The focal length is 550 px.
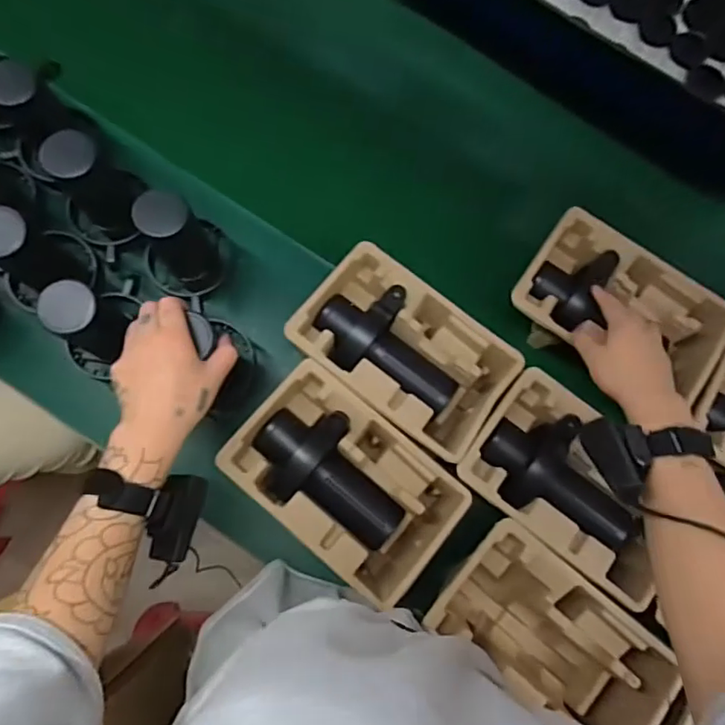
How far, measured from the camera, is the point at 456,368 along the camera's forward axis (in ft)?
1.942

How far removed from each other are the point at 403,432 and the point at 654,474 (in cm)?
22.8

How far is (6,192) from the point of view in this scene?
24.87 inches

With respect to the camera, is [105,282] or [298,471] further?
[105,282]

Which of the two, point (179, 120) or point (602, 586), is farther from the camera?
point (179, 120)

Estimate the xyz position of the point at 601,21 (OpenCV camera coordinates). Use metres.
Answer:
(0.330, -0.471, 0.753)

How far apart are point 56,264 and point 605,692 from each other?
775 mm

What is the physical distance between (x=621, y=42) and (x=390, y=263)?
491 mm

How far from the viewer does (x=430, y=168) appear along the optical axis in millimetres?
887

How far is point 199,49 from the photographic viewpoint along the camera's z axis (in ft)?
2.810

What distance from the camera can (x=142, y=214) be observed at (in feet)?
1.725

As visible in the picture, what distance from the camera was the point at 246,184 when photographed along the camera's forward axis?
934mm

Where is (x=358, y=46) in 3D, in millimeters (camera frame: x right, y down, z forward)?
(-7, -504, 870)

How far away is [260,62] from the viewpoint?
2.892ft

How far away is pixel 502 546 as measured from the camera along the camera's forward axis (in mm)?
570

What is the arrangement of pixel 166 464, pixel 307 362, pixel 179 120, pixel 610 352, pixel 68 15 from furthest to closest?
1. pixel 179 120
2. pixel 68 15
3. pixel 307 362
4. pixel 610 352
5. pixel 166 464

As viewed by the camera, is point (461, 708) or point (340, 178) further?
point (340, 178)

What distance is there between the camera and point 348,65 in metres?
0.882

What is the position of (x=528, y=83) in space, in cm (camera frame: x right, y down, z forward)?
(23.8, -40.1, 78.5)

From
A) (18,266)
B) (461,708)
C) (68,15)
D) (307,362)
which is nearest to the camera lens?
(461,708)

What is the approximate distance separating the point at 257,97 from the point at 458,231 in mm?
399

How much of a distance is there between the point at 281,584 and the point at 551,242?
48.3 cm

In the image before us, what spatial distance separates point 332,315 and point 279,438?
0.145 m
